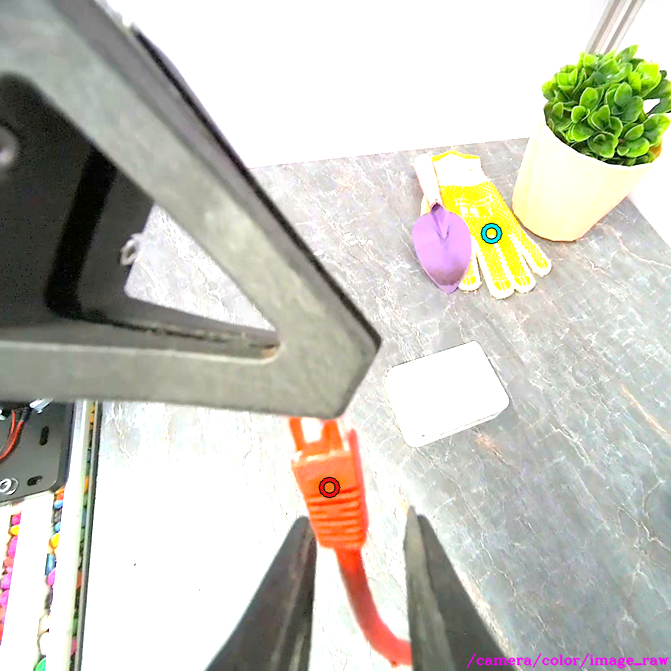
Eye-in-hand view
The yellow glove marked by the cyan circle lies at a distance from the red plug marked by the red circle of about 47.2 centimetres.
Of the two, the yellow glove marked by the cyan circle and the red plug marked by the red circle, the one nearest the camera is the red plug.
